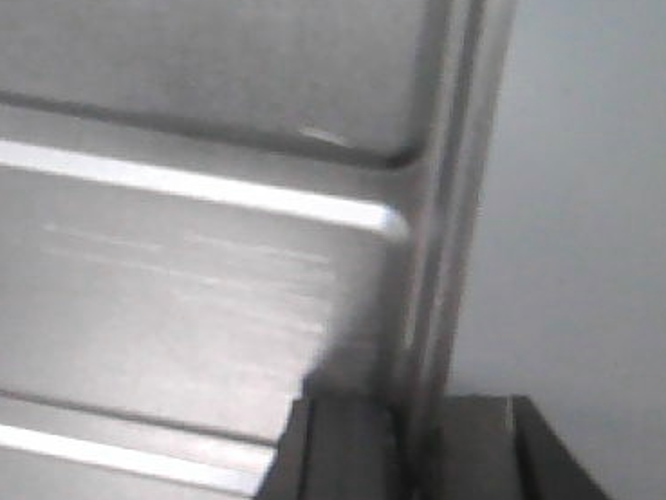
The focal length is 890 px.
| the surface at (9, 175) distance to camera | 128 millimeters. |
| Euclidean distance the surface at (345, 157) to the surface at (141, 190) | 29 millimeters. |
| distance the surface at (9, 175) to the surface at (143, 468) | 49 millimeters. |
